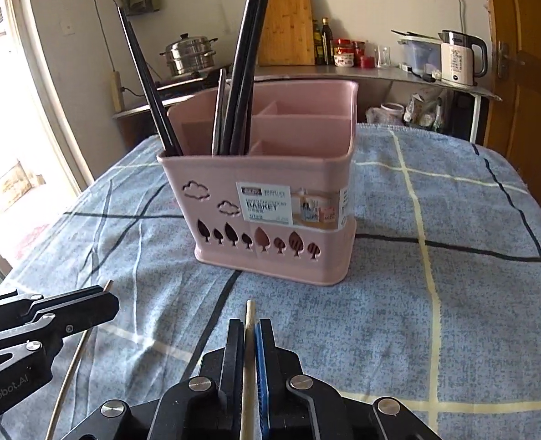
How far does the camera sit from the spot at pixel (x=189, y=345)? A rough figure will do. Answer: approx. 185 mm
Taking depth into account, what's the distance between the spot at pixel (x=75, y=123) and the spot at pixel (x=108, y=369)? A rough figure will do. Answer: approx. 1335 mm
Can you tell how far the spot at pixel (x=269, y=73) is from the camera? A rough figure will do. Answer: approx. 1122 mm
